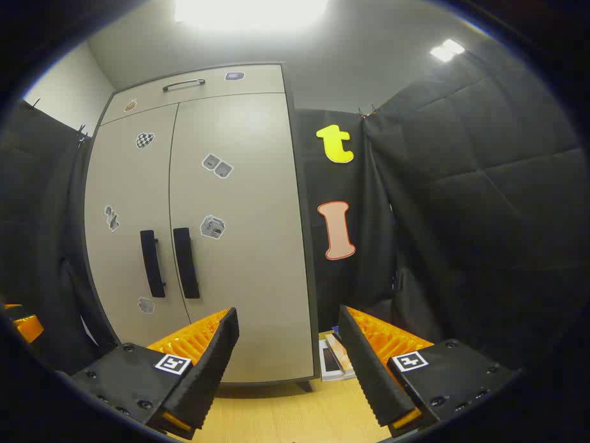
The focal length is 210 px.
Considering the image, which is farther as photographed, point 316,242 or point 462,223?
point 316,242

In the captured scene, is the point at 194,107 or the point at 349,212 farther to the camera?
the point at 349,212

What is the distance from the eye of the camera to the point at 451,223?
63.6 cm

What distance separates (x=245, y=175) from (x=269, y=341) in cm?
38.8

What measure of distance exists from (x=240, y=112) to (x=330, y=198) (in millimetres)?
710

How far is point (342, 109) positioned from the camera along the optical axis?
1.128 metres

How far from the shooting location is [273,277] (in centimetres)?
37.1

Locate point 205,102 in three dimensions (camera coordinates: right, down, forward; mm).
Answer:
(-203, -313, 366)

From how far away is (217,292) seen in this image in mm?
352

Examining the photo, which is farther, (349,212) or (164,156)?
(349,212)

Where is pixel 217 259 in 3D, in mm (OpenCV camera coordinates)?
(-144, 79, 356)

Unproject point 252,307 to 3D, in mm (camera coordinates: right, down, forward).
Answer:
(-80, 189, 362)

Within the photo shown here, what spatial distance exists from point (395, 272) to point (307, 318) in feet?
2.598

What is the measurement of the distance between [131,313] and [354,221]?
3.336ft

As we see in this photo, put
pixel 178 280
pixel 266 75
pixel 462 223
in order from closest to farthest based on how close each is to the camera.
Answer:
pixel 178 280 < pixel 266 75 < pixel 462 223

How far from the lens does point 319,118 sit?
1.067 meters

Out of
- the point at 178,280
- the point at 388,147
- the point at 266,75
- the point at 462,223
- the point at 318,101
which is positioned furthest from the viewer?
the point at 318,101

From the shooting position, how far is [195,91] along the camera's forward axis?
0.363 m

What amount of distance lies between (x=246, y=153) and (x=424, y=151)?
76.5 centimetres

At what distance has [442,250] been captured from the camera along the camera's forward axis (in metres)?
0.703

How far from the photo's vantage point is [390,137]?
910 mm

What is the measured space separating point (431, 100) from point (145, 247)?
1.121 m

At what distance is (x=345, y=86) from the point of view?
114.8 cm
